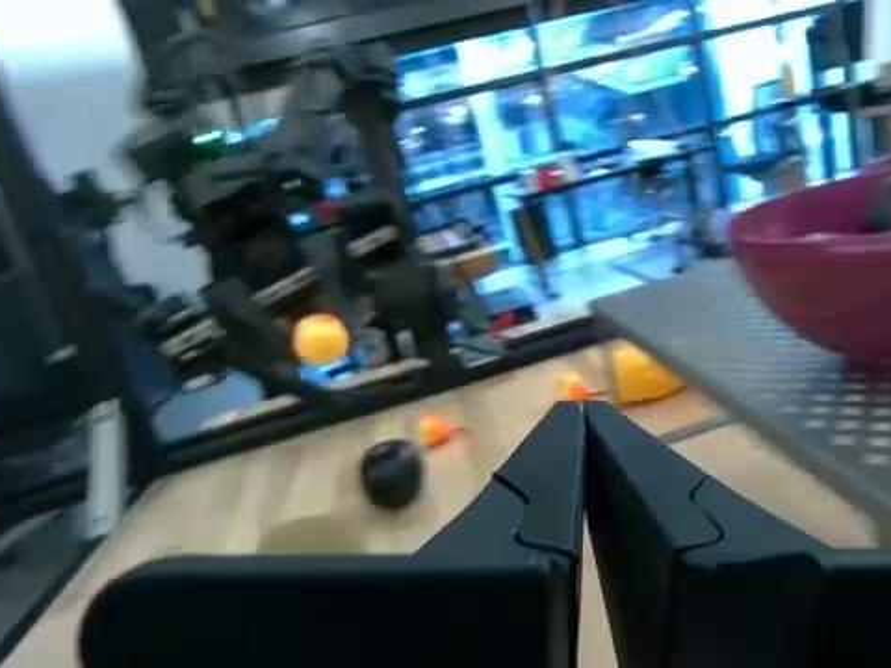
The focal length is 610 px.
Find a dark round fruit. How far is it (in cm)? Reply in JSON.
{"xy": [392, 461], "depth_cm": 51.1}
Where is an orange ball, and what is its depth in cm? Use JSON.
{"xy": [322, 333], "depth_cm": 36.0}
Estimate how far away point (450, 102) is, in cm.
437.8
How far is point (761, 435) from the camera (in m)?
0.249
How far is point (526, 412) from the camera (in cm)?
63.9
